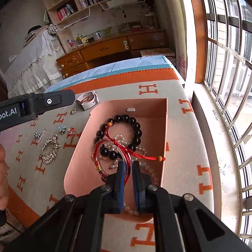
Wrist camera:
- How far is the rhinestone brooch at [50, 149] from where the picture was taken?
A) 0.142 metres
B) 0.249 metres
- B) 0.249 metres
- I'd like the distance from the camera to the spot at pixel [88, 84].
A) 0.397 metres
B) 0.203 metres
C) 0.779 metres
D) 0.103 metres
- A) 0.397 metres
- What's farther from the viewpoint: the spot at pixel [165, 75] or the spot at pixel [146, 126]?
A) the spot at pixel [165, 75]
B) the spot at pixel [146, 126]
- A) the spot at pixel [165, 75]
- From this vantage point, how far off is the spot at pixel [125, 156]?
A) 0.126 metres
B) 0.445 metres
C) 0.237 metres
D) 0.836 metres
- A) 0.126 metres
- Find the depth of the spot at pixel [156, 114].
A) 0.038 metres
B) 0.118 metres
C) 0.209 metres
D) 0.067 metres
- C) 0.209 metres
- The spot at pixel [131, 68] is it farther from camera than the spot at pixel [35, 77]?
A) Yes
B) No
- B) No
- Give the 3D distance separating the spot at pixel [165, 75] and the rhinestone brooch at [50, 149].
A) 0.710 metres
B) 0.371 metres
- B) 0.371 metres
